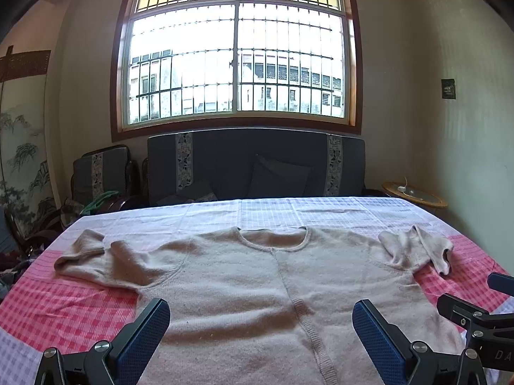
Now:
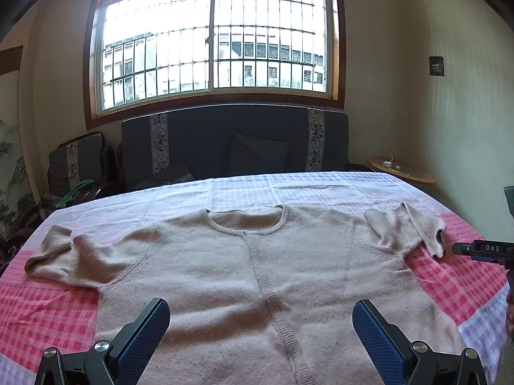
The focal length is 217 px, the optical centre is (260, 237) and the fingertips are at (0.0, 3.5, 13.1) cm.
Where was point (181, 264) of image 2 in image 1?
[216, 273]
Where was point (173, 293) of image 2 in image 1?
[211, 297]
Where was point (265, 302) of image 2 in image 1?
[294, 307]
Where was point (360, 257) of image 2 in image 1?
[374, 273]
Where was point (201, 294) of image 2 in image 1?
[237, 299]
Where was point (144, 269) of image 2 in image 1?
[181, 276]
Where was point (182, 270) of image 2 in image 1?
[218, 278]
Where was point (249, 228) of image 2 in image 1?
[277, 246]
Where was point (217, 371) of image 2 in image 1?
[252, 362]
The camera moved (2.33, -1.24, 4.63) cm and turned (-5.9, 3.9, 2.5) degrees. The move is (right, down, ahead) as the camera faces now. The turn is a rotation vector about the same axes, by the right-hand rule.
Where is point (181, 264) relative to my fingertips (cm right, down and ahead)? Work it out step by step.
In image 1: (216, 273)
Lens distortion: too large to triangulate
Depth by eye ≈ 30.2 cm
Right of the camera ≈ -11.6 cm
Down from the camera ≈ 4.0 cm
Offset = (right, down, depth) - fingertips = (-11.6, 4.0, 30.2) - (0.0, 3.5, 13.1) = (-11.6, 0.5, 17.1) cm
Between the fingers? no
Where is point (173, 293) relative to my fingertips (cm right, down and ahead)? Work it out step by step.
In image 1: (211, 297)
Lens distortion: too large to triangulate
Depth by eye ≈ 25.2 cm
Right of the camera ≈ -10.9 cm
Down from the camera ≈ 7.1 cm
Offset = (right, down, depth) - fingertips = (-10.9, 7.1, 25.2) - (0.0, 3.5, 13.1) = (-10.9, 3.6, 12.1) cm
Between the fingers? no
